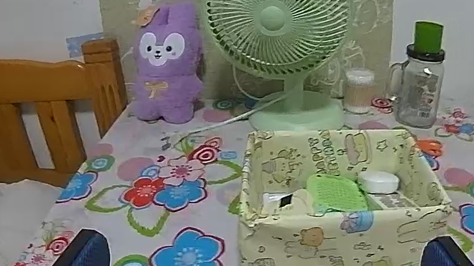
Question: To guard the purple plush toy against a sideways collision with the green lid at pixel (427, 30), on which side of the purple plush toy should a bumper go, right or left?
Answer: Right.

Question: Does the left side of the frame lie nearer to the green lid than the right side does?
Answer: No.

